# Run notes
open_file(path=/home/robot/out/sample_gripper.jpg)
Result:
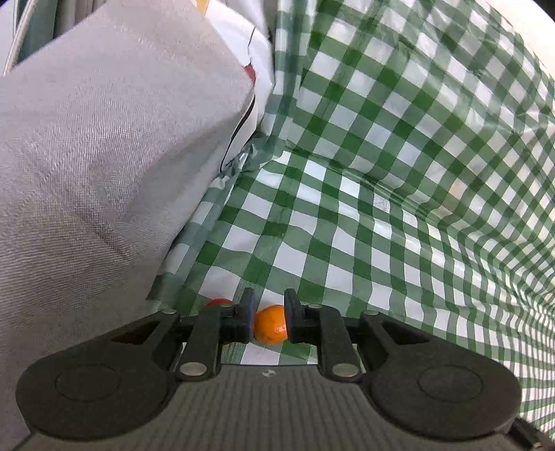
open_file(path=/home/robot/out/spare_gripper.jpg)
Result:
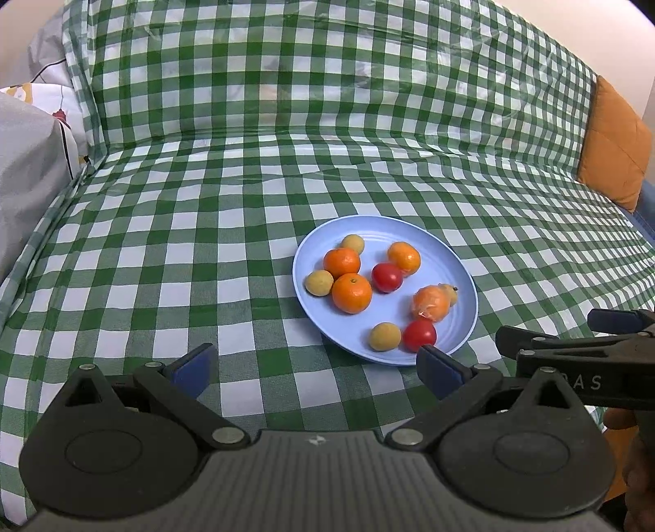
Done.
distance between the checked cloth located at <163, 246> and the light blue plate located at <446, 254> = 13.3 inches
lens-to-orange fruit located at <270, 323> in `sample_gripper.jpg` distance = 7.9 inches
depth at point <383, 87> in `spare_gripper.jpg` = 20.8 inches
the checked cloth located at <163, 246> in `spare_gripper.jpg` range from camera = 12.8 inches
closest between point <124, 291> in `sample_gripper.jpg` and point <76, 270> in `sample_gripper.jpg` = point <76, 270> in `sample_gripper.jpg`
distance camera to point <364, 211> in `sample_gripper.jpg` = 14.7 inches
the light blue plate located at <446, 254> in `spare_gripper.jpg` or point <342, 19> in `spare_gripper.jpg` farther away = point <342, 19> in `spare_gripper.jpg`
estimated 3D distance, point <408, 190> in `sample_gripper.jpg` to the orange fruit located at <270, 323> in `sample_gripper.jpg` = 13.1 inches
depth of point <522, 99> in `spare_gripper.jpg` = 22.7 inches
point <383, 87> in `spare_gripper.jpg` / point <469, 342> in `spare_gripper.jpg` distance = 20.2 inches
